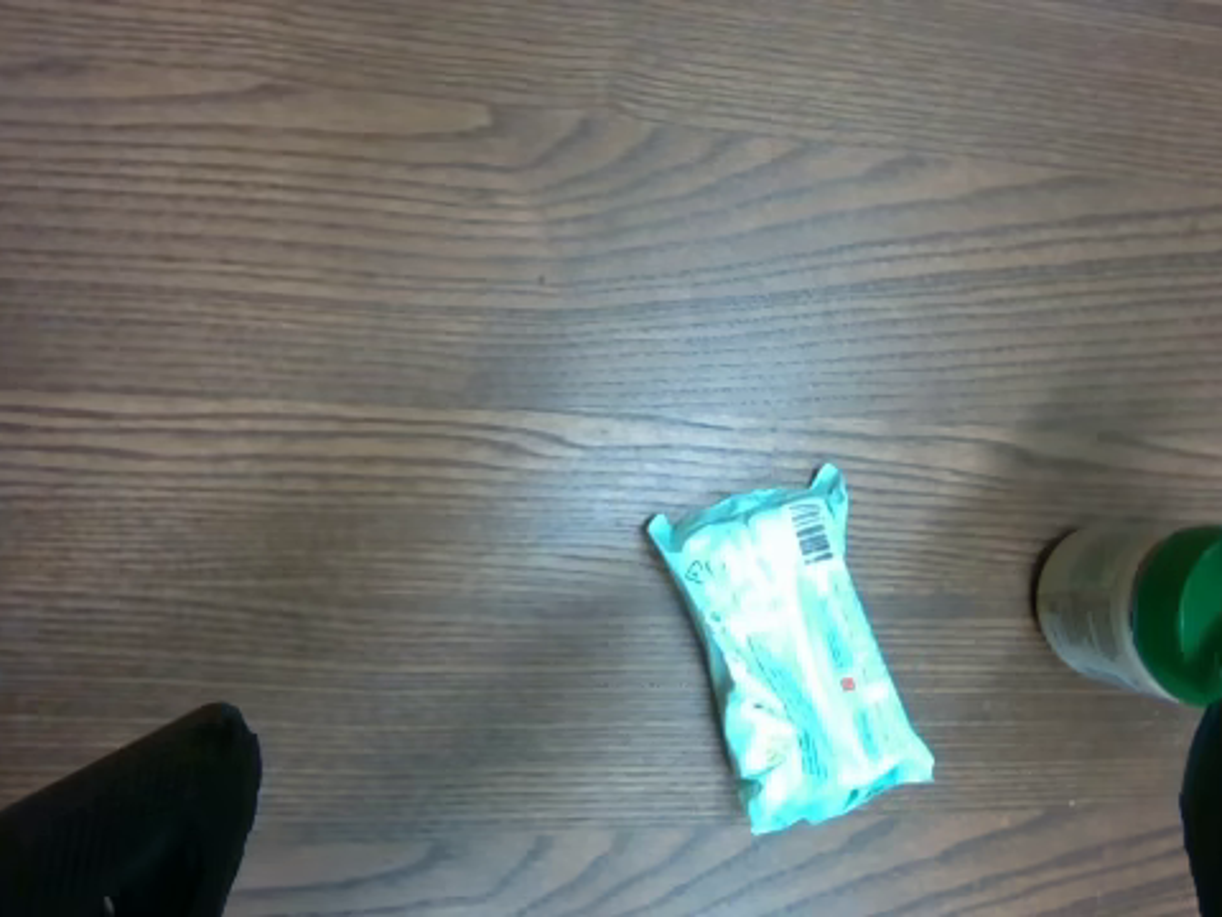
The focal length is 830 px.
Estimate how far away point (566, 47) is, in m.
0.336
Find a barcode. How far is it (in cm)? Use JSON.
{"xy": [805, 510], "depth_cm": 32.1}
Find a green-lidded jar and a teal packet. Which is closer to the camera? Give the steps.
Green-lidded jar: pixel (1185, 612), depth ~ 27.8 cm
Teal packet: pixel (823, 739), depth ~ 30.9 cm
Depths: 27.8 < 30.9
Closer to the camera: green-lidded jar
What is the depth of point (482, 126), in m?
0.328
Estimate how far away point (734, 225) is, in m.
0.345
